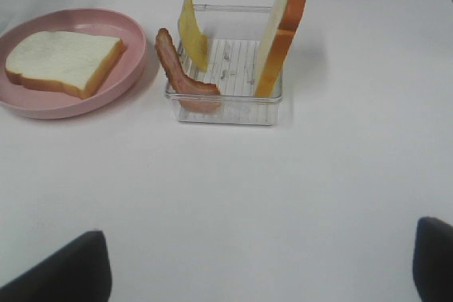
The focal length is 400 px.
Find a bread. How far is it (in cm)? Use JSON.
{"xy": [68, 62], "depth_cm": 51.3}
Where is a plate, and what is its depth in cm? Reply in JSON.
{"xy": [29, 103], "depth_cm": 49.4}
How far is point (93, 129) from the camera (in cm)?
47.4
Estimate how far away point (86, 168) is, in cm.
43.7
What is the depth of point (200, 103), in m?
0.46
